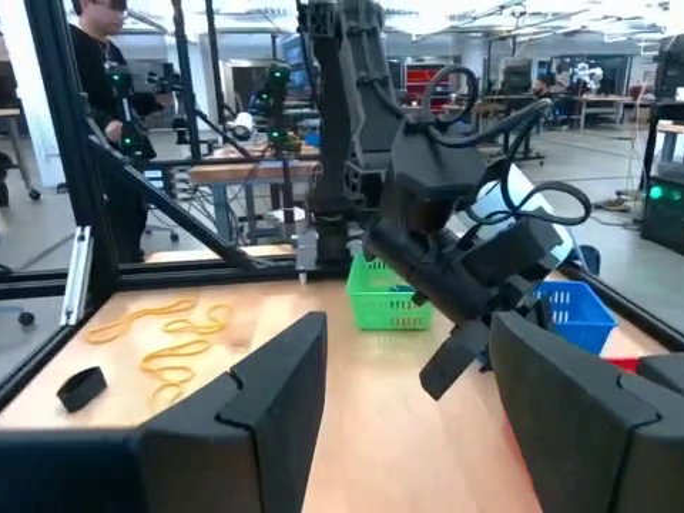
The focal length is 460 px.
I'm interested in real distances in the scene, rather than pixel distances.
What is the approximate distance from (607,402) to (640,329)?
590 millimetres

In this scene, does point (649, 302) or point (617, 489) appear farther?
point (649, 302)

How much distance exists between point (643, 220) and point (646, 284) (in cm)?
88.3

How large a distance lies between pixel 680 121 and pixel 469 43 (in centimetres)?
228.0

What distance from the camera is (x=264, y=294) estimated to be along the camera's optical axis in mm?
714

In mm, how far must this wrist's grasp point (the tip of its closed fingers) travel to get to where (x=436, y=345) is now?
455

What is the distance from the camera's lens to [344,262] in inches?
29.96

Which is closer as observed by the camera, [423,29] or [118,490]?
[118,490]

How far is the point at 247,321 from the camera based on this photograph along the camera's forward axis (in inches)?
24.79

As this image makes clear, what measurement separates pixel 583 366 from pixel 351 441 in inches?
14.19

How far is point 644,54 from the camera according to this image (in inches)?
175.15

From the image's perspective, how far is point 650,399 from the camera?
0.206ft

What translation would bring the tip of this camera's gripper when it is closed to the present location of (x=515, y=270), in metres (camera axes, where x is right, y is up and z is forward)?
(0.109, 0.008, 0.223)

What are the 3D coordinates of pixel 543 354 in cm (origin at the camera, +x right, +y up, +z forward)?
(3.6, -1.7, 8.0)

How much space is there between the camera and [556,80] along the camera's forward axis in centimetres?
466.9

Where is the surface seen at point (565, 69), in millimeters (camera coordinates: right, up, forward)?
(2310, 1941, 4626)

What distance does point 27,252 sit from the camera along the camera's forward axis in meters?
3.323

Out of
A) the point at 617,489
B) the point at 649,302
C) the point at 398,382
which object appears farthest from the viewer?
the point at 649,302

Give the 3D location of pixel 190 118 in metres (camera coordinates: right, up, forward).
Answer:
(-0.656, 0.598, 2.053)

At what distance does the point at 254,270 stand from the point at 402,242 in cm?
43.7

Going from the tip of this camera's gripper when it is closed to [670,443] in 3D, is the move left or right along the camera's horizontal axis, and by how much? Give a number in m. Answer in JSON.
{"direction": "right", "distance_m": 0.021}

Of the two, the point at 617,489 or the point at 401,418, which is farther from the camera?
the point at 401,418

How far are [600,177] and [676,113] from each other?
1.261 metres

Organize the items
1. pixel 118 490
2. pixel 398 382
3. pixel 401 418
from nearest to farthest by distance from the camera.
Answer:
pixel 118 490 → pixel 401 418 → pixel 398 382

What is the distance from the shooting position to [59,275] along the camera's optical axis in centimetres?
77.5

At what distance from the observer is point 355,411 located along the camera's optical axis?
443 mm

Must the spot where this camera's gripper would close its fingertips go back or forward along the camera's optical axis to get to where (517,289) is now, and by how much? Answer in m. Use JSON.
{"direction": "forward", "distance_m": 0.229}
